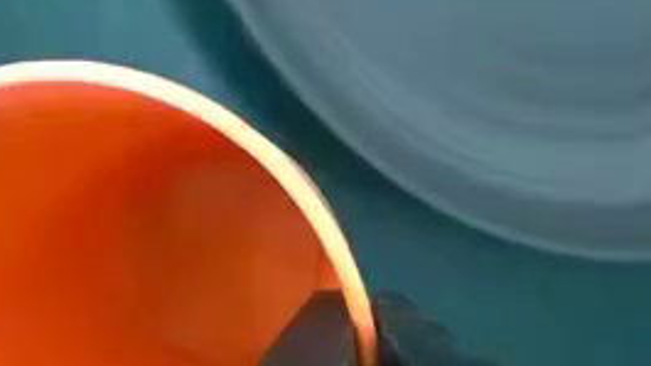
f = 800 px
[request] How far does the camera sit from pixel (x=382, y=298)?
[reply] Maybe 10.5 cm.
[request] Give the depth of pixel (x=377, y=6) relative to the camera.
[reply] Close to 20.5 cm.
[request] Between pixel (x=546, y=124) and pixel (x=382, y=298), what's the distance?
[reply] Somewhere around 12.8 cm.
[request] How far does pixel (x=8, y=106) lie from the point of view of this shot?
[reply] 9.8 cm from the camera.
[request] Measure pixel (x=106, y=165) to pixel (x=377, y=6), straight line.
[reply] Estimated: 9.5 cm.
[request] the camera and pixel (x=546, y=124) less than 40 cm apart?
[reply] Yes.
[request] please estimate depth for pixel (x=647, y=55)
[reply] Roughly 22.9 cm from the viewpoint.
